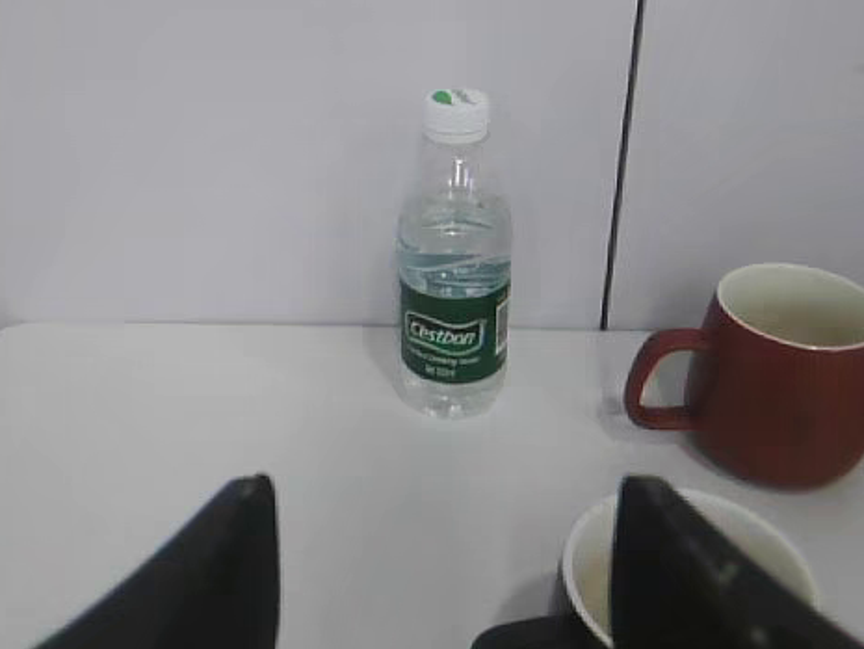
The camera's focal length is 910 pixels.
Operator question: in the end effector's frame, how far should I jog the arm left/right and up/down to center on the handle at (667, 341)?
right: 116 mm; down: 109 mm
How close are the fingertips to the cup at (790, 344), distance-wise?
335 mm
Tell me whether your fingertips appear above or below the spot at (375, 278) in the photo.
below
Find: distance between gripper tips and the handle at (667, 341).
349 mm
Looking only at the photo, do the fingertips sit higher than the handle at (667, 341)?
no
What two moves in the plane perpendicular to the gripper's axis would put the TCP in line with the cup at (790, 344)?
right: 161 mm; down: 96 mm
